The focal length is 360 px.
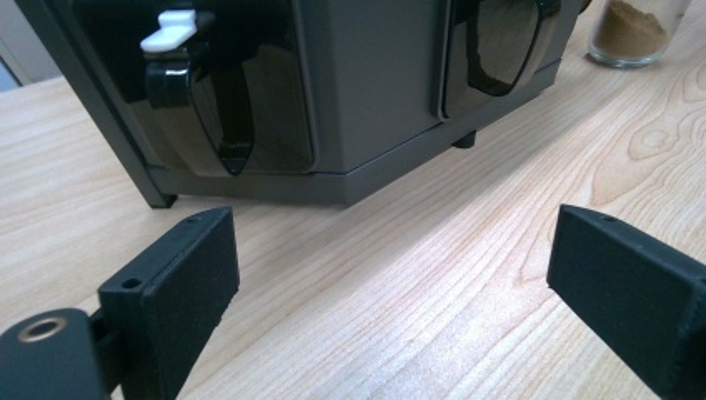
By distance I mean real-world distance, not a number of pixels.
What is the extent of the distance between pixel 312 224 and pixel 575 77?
0.534 ft

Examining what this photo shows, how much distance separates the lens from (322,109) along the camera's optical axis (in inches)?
3.62

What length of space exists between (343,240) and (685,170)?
0.120 metres

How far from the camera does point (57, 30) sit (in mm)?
86

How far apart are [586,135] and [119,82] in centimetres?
16.2

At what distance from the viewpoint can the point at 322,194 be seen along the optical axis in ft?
0.373

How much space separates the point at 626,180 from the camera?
4.79 inches

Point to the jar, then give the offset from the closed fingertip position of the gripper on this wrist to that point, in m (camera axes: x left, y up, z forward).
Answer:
[636, 29], offset (-0.127, 0.090, 0.060)

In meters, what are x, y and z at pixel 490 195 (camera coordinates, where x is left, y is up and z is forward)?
(-0.046, 0.002, 0.121)

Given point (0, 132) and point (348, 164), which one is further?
point (0, 132)

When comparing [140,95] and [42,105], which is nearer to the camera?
[140,95]

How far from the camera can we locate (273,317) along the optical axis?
0.297ft

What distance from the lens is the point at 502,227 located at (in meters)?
0.109

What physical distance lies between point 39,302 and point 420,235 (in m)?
0.108

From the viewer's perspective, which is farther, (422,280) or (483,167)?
(483,167)

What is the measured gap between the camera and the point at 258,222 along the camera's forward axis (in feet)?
0.387

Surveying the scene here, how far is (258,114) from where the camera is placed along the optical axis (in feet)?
0.304

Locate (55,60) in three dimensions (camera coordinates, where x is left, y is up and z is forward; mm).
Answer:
(76, 36, 92)
